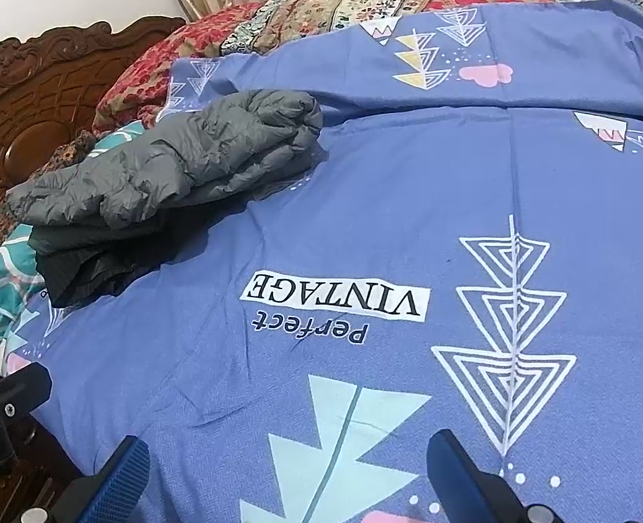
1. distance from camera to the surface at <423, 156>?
About 18.3 in
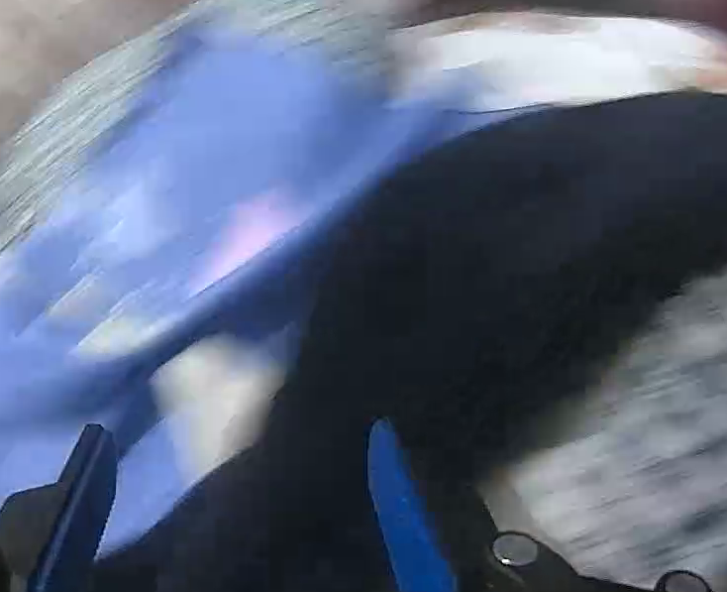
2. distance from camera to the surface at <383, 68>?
About 16.7 in
